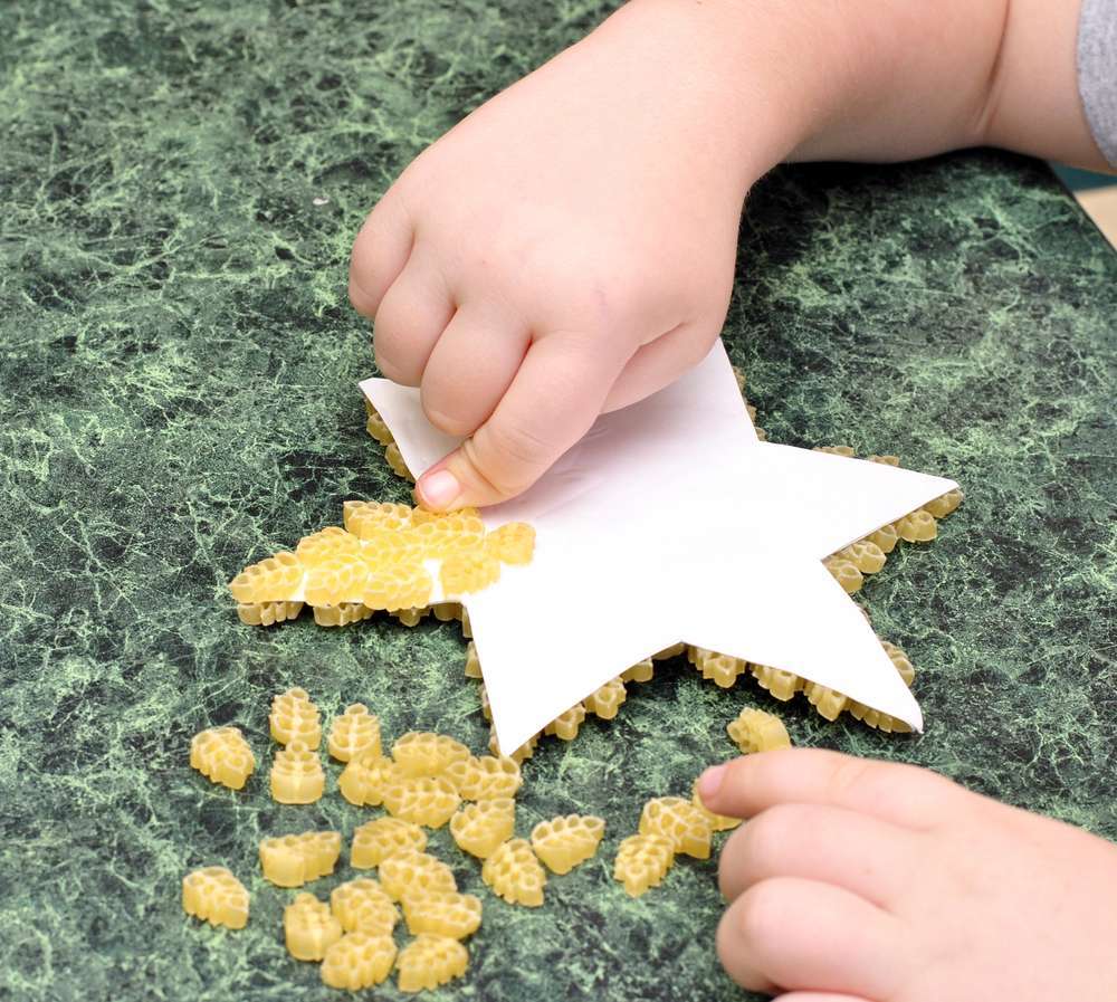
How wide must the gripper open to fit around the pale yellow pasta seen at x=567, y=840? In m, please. 0.009 metres
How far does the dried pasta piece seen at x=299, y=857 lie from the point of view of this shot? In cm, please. 39.2 centimetres
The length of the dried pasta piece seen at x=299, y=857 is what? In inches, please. 0.6 inches
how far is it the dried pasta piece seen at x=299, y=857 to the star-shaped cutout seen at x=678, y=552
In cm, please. 10.2 centimetres
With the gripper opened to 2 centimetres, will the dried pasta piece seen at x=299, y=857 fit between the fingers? Yes
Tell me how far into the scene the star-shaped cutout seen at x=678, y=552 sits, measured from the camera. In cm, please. 44.4 centimetres
